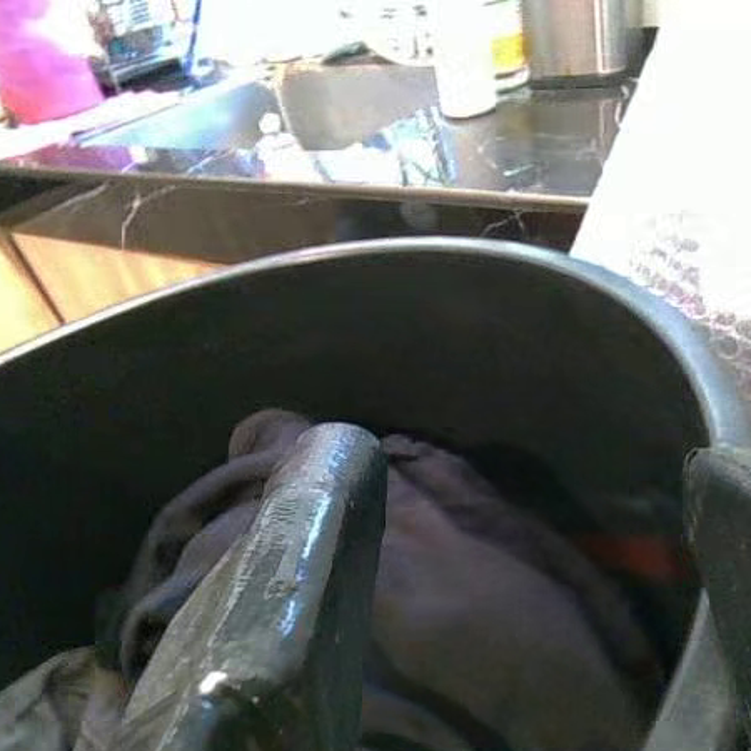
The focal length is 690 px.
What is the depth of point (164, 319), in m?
0.28
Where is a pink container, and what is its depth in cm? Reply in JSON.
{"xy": [29, 50], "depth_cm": 107.7}
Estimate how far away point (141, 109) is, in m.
1.09
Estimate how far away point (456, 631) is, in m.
0.17
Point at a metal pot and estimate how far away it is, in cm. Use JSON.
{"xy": [578, 34], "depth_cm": 68.7}
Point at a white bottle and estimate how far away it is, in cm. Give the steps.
Pixel: (466, 50)
Edge pixels: (435, 62), (491, 55)
Size in pixels = sqrt((491 - 435)**2 + (62 - 55)**2) = 56 px
Physical size ~ 5.7 cm
Depth = focal length * physical size / size in pixels = 690 * 5.7 / 56 = 70.2 cm
